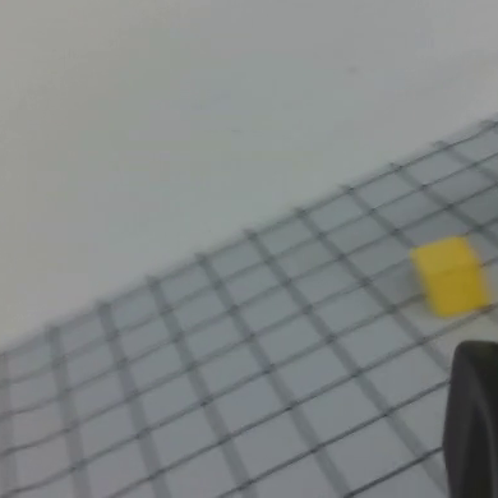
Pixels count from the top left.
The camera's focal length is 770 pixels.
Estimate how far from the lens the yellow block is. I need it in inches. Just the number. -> 20.6
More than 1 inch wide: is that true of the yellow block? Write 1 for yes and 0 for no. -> 1
